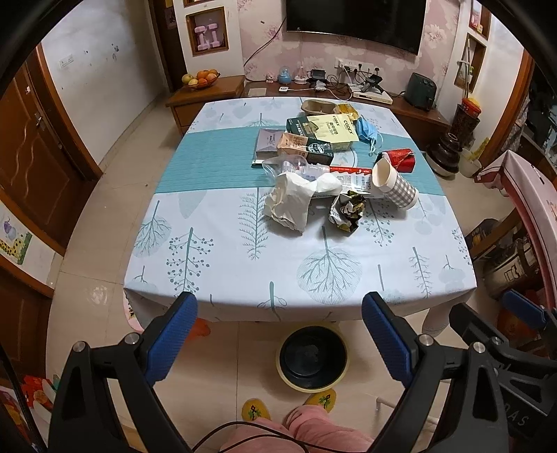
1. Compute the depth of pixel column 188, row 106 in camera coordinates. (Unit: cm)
Estimated at 113.1 centimetres.
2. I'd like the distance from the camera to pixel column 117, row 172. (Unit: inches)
Somewhere near 58.2 inches.
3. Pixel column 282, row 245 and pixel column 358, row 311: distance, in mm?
157 millimetres or so.
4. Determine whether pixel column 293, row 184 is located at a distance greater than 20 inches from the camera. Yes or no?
No.
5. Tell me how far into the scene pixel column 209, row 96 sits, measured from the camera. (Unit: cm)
It's 108.4 centimetres away.
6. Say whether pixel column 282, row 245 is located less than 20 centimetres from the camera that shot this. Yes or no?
No.
